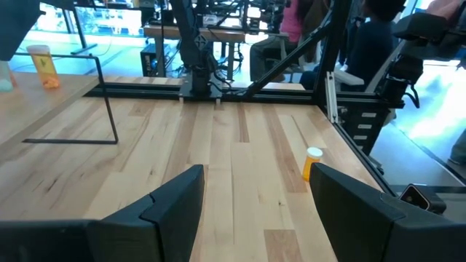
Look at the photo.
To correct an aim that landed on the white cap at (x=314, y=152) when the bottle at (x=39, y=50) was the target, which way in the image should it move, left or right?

left

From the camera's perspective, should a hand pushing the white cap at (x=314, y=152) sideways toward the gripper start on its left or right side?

right

